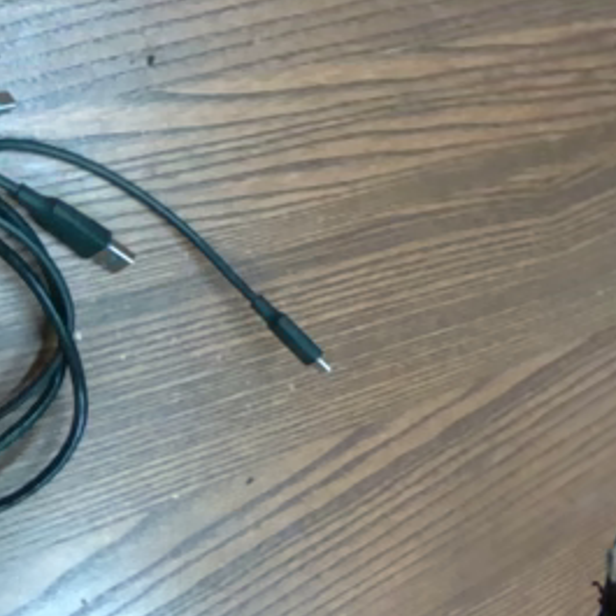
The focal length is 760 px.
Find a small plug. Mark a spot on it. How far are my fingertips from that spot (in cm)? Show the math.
Where the fingertips would meet: pixel (236, 602), depth ≈ 9.5 cm
Small plug: pixel (80, 231), depth ≈ 27.5 cm
Ahead = object depth − fingertip depth = 27.5 − 9.5 = 18.0 cm
Right of the fingertips ≈ -5.9 cm
Down from the fingertips ≈ -7.2 cm
Total distance = √(ahead² + right² + down²) = √(18.0² + (-5.9)² + (-7.2)²) = 20.3 cm
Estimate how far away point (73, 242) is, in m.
0.278
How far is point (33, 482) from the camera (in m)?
0.279
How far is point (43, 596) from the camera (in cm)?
29.7
